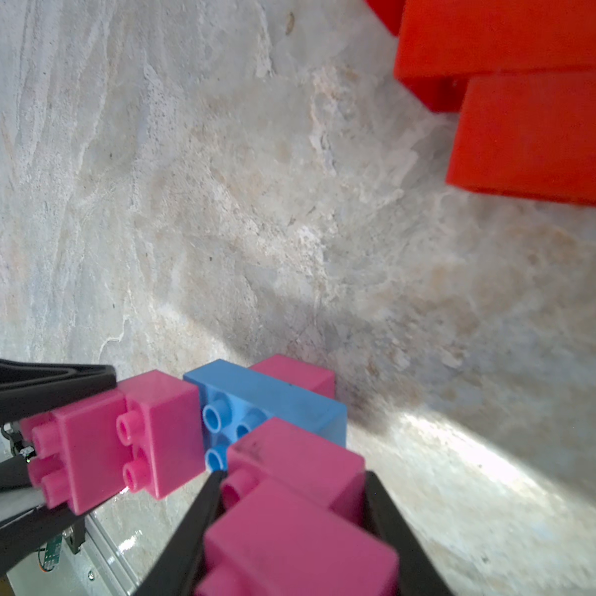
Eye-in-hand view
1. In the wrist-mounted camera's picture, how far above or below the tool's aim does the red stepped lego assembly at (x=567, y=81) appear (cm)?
9.3 cm up
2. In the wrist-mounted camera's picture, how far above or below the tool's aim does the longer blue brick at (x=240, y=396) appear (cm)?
0.9 cm up
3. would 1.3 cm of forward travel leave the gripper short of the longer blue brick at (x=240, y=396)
yes
